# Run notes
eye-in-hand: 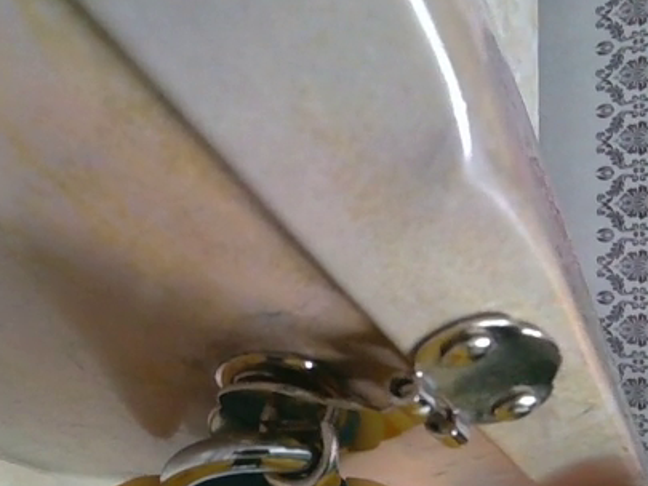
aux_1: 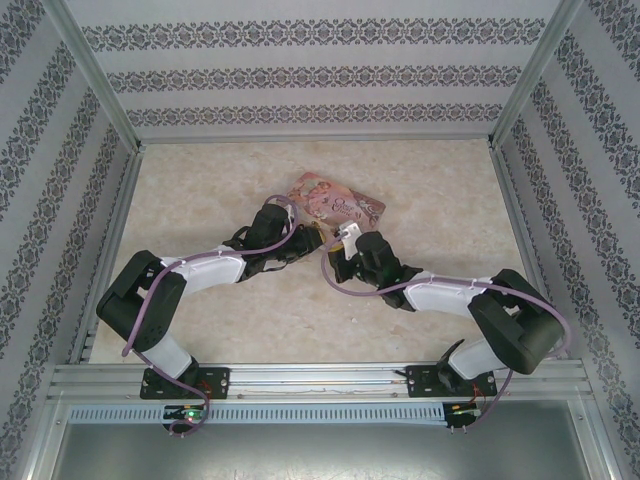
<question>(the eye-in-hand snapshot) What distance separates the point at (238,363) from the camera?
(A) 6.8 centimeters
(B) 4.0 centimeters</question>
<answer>(A) 6.8 centimeters</answer>
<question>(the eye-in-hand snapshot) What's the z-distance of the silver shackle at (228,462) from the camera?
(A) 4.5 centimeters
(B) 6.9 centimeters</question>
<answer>(B) 6.9 centimeters</answer>
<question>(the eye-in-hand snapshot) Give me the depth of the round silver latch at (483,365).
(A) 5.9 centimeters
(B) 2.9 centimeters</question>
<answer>(A) 5.9 centimeters</answer>
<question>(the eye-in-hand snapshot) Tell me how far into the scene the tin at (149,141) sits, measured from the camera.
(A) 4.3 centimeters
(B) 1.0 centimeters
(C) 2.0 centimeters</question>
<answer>(A) 4.3 centimeters</answer>
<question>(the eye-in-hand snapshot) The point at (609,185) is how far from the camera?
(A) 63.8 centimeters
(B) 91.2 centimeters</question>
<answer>(A) 63.8 centimeters</answer>
